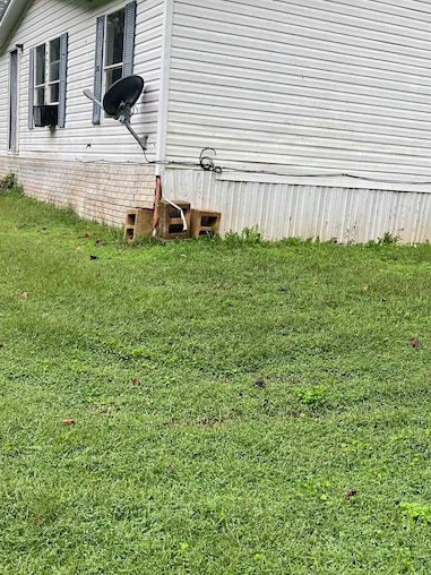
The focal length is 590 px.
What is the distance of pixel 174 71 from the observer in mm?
7108

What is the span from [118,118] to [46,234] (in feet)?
5.89

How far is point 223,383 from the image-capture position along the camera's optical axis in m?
3.90

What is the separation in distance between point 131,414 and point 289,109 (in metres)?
5.68

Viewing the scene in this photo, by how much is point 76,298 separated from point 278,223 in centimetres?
367

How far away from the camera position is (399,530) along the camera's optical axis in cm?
250

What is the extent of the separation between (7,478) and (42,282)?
3037 mm

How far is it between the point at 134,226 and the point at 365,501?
16.6 ft

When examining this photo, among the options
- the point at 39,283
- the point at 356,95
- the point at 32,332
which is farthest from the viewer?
the point at 356,95

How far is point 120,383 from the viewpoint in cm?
383

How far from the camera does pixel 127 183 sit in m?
7.90

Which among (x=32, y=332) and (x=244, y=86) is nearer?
(x=32, y=332)

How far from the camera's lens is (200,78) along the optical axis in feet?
23.9

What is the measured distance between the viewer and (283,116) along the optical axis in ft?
25.9

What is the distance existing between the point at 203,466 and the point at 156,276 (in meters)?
3.09

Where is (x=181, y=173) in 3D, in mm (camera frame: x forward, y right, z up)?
(7376, -424, 1427)

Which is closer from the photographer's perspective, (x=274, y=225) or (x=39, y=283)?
(x=39, y=283)

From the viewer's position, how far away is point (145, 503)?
2611 mm

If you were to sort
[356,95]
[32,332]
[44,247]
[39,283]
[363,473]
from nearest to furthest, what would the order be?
[363,473]
[32,332]
[39,283]
[44,247]
[356,95]

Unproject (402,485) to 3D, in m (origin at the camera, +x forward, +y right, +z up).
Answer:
(2.83, 0.88, -0.92)

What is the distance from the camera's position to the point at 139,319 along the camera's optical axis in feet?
15.8

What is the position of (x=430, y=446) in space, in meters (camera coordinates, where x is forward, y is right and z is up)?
(3.19, 1.14, -0.84)

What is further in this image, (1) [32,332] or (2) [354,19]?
(2) [354,19]
